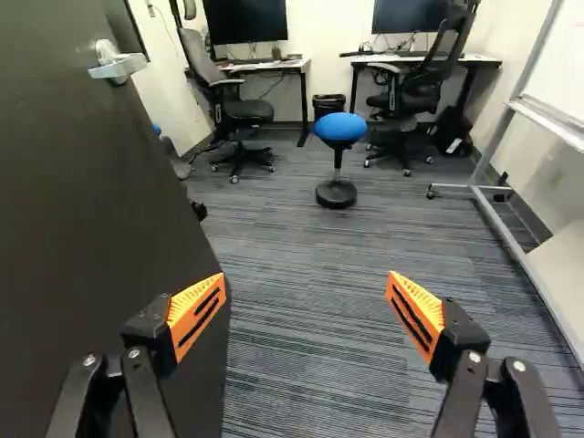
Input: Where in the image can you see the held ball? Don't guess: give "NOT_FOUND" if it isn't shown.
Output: NOT_FOUND
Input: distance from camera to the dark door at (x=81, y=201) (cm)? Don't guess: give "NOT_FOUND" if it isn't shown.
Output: 33.3 cm
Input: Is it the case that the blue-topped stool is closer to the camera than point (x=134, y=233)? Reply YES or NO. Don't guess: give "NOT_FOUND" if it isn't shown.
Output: NO
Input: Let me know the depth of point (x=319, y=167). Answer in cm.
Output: 211.6 cm
